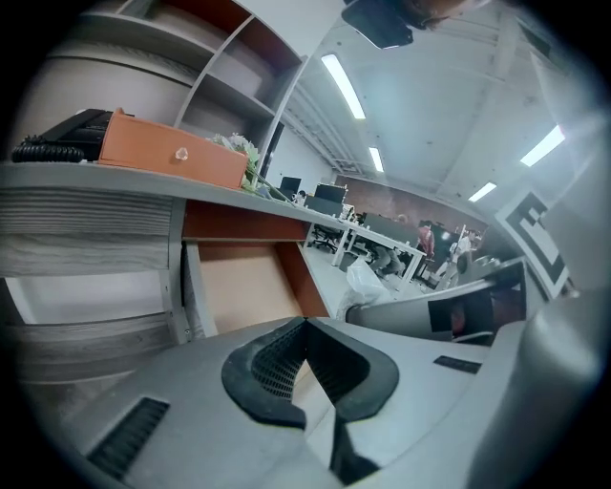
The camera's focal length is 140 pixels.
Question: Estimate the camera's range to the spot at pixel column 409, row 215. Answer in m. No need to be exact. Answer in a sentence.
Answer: It's roughly 3.9 m from the lens.

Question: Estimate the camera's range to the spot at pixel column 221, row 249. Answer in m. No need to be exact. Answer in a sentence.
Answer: It's roughly 0.2 m from the lens.

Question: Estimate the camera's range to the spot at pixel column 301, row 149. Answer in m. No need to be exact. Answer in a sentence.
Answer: It's roughly 3.7 m from the lens.

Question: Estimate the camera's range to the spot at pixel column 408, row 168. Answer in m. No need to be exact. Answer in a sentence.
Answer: It's roughly 3.2 m from the lens.

